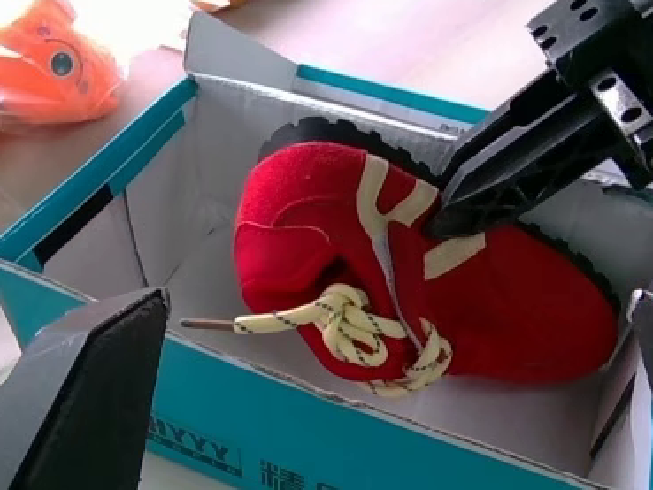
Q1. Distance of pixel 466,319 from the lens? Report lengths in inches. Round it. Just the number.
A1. 10

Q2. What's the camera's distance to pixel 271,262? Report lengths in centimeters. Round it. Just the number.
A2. 21

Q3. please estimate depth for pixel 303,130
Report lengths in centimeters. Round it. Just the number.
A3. 25

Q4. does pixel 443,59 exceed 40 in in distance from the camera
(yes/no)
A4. no

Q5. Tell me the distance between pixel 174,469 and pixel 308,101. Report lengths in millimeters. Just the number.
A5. 154

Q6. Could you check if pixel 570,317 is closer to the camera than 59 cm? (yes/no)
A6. yes

